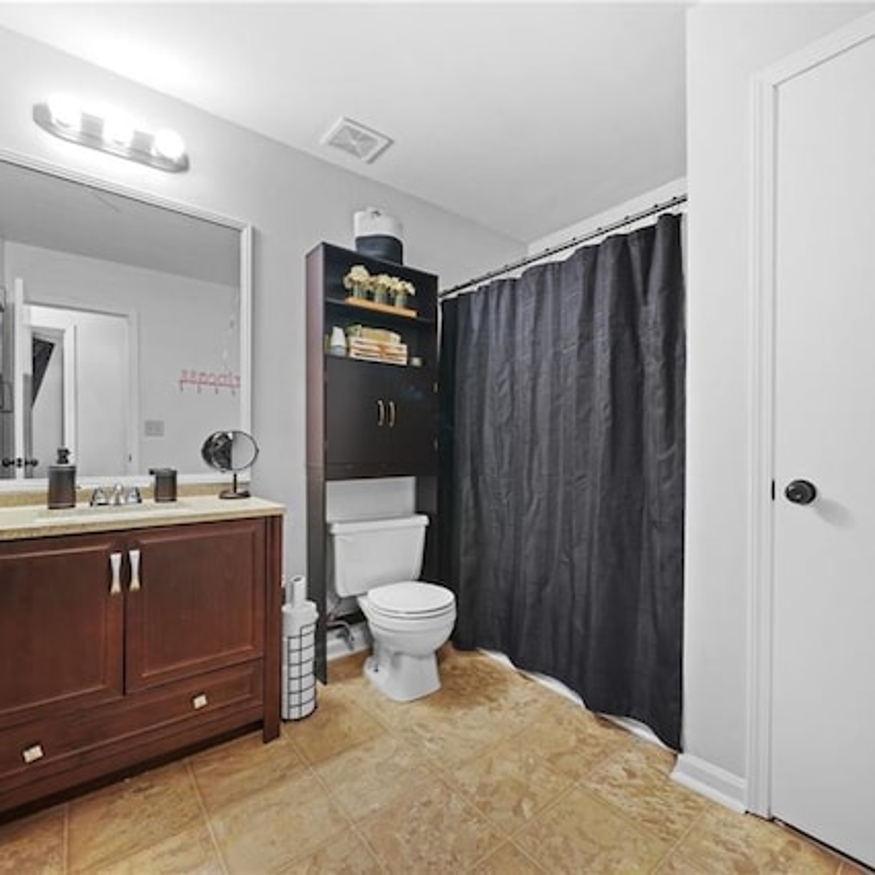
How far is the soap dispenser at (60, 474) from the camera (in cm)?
161.5
